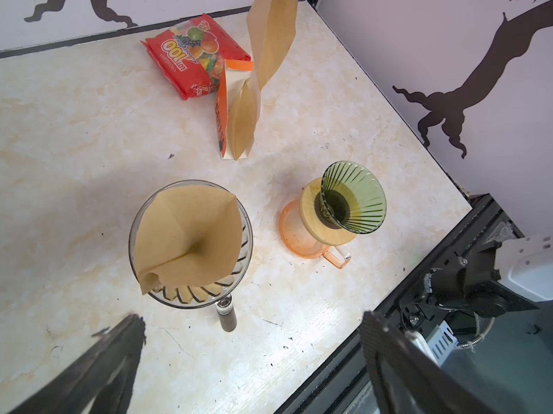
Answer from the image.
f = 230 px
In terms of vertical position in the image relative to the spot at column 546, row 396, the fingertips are further up.
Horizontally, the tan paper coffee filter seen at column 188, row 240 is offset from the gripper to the left.
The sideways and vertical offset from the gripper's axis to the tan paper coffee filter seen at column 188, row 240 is 0.068 meters to the left and 0.072 meters down.
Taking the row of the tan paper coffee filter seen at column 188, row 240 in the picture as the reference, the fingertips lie below it.
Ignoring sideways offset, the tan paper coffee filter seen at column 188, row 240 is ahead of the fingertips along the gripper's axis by 0.154 meters.
